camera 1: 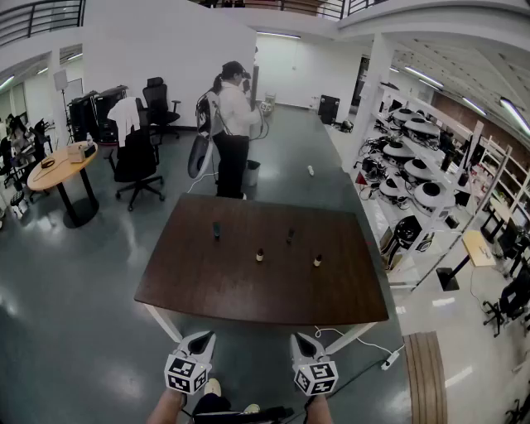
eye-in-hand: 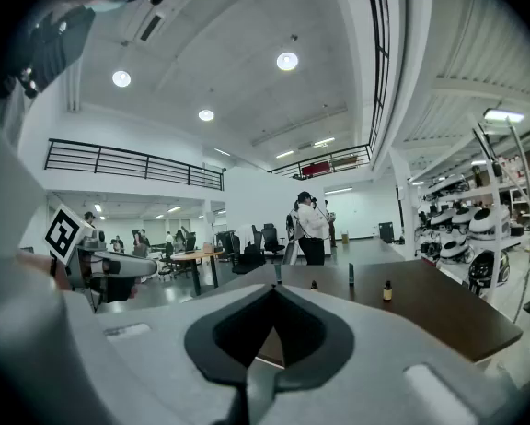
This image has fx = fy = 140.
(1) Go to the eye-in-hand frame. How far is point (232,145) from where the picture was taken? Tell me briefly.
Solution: Approximately 6.62 m.
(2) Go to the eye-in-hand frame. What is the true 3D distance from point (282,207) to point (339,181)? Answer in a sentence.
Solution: That's roughly 2.43 m.
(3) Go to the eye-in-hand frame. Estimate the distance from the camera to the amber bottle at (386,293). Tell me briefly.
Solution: Roughly 0.34 m.
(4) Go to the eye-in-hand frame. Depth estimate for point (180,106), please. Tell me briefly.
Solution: Somewhere near 4.04 m.
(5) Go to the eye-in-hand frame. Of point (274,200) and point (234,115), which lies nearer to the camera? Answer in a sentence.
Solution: Point (274,200) is nearer the lens.
